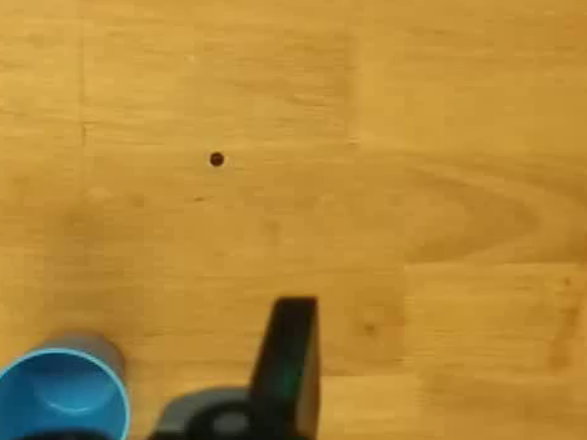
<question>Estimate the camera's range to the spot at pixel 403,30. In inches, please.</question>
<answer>23.1 in</answer>
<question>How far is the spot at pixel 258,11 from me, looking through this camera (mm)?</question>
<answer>579 mm</answer>
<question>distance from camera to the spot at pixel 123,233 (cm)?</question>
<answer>59.2 cm</answer>
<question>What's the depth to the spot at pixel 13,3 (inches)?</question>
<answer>22.5 in</answer>
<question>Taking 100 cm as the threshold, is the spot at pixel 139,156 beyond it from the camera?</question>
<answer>no</answer>
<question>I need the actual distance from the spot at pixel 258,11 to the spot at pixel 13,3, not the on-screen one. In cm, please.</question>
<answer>14.3 cm</answer>
